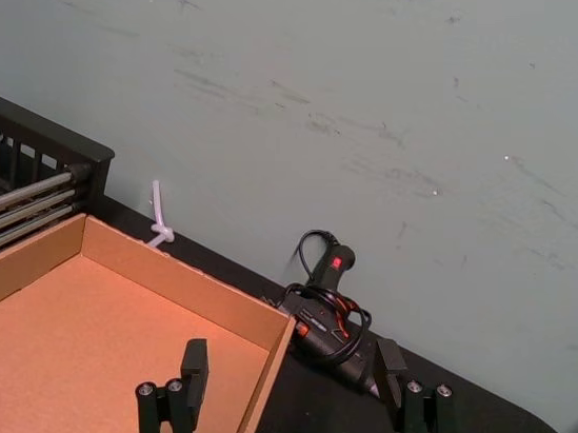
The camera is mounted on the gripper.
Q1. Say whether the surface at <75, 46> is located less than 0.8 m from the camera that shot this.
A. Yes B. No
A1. A

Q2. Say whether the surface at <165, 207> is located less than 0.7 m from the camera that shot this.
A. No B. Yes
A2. B

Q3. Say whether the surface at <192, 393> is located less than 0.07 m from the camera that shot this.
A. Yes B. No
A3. B

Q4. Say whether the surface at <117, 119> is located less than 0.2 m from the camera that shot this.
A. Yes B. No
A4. B

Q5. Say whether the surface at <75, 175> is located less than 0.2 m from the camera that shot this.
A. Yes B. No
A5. B

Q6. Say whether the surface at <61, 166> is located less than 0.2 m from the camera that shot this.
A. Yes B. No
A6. B

